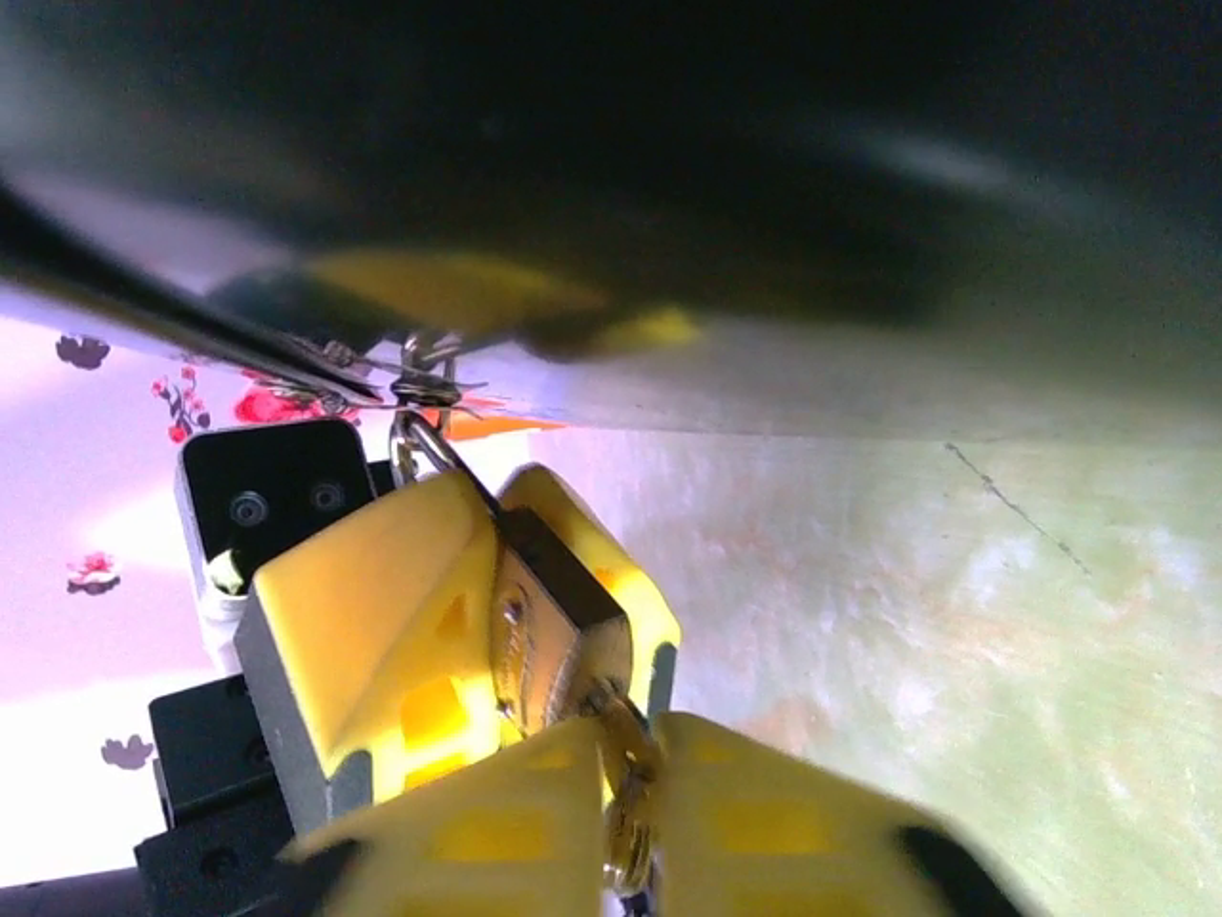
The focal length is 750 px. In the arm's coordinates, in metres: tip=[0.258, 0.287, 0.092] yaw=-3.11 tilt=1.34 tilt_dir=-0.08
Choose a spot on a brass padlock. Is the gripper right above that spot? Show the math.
Brass padlock: pixel (545, 640)
Where the gripper would land: (1155, 652)
Error right in the image ≈ -0.005 m
Error up in the image ≈ 0.014 m
Image right, in the arm's axes = (cos(yaw), sin(yaw)) = (cos(-3.11), sin(-3.11)) = (-1.000, -0.032)
Image up, in the arm's axes = (-sin(yaw), cos(yaw)) = (0.032, -1.000)
Move = error right × image right + error up × image up = -0.005 × (-1.000, -0.032) + 0.014 × (0.032, -1.000) = (0.005, -0.014) m
Goal = tip + move = (0.258, 0.287) + (0.005, -0.014) = (0.263, 0.273) m
Length of the move = √(0.005² + (-0.014)²) = 0.015 m
Lined up (within 0.02 m)? 0.015 < 0.02, so yes
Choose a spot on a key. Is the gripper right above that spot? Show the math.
Key: pixel (621, 791)
Where the gripper would land: (1155, 652)
Error right in the image ≈ 0.012 m (measured in the arm's xy plane; from this camera angle, the point appears left of the landing spot)
Error up in the image ≈ 0.005 m (measured in the arm's xy plane; from this camera angle, the point appears below the landing spot)
Image right, in the arm's axes = (cos(yaw), sin(yaw)) = (cos(-3.11), sin(-3.11)) = (-1.000, -0.032)
Image up, in the arm's axes = (-sin(yaw), cos(yaw)) = (0.032, -1.000)
Move = error right × image right + error up × image up = 0.012 × (-1.000, -0.032) + 0.005 × (0.032, -1.000) = (-0.012, -0.005) m
Goal = tip + move = (0.258, 0.287) + (-0.012, -0.005) = (0.246, 0.282) m
Length of the move = √((-0.012)² + (-0.005)²) = 0.013 m
Lined up (within 0.02 m)? 0.013 < 0.02, so yes
